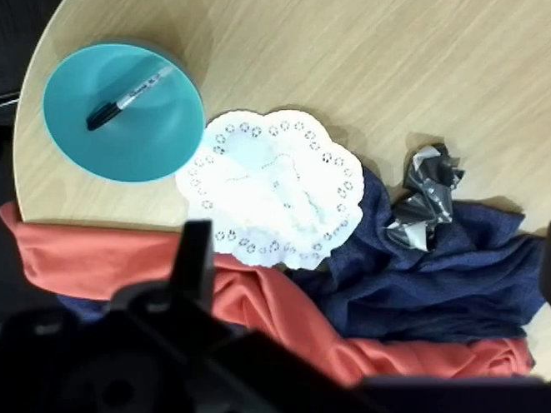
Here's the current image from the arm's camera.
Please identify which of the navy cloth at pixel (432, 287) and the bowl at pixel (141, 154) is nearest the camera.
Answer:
the bowl
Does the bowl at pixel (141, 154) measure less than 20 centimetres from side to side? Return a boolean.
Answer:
true
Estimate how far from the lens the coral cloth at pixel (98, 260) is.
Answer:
81.7 centimetres
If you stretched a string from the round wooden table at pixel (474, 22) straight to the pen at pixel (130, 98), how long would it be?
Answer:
37.6 centimetres
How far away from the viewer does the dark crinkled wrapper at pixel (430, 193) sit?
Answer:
76.0 centimetres
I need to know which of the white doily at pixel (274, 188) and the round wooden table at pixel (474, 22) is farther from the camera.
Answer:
the white doily
